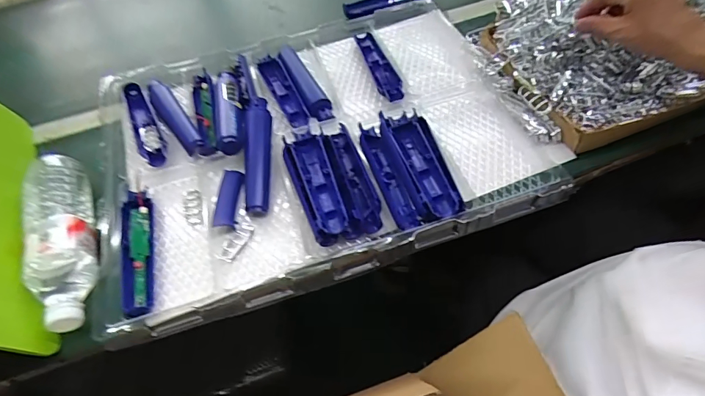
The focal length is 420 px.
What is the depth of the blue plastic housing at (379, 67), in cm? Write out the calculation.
Edges: (363, 33), (397, 100)
Physical size ≈ 11.6 cm
Size in pixels = √((397 − 363)² + (100 − 33)²) = 75 px
Distance = focal length × physical size ÷ size in pixels = 420 × 11.6 ÷ 75 = 65.0 cm
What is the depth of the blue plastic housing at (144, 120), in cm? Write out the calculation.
Edges: (125, 84), (161, 166)
Physical size ≈ 13.0 cm
Size in pixels = √((161 − 125)² + (166 − 84)²) = 90 px
Distance = focal length × physical size ÷ size in pixels = 420 × 13.0 ÷ 90 = 60.7 cm
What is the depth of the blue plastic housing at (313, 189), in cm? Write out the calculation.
Edges: (297, 138), (336, 242)
Physical size ≈ 13.8 cm
Size in pixels = √((336 − 297)² + (242 − 138)²) = 111 px
Distance = focal length × physical size ÷ size in pixels = 420 × 13.8 ÷ 111 = 52.2 cm
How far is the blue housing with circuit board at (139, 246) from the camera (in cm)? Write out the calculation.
Edges: (137, 191), (137, 316)
Physical size ≈ 14.8 cm
Size in pixels = 316 − 191 = 125 px
Distance = focal length × physical size ÷ size in pixels = 420 × 14.8 ÷ 125 = 49.7 cm
